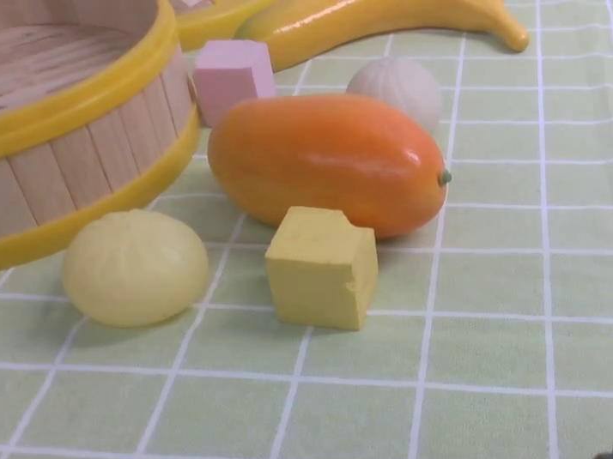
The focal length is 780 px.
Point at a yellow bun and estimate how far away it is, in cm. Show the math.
Pixel: (134, 268)
Edge pixels: (62, 278), (207, 258)
Apparent size = sqrt((207 - 62)^2 + (278 - 258)^2) = 146 px
Actual size: about 5.7 cm
Distance = focal length * actual size / apparent size = 780 * 5.7 / 146 = 30.5 cm
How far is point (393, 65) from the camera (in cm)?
38.5
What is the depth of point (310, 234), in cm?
30.4
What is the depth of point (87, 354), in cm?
31.7
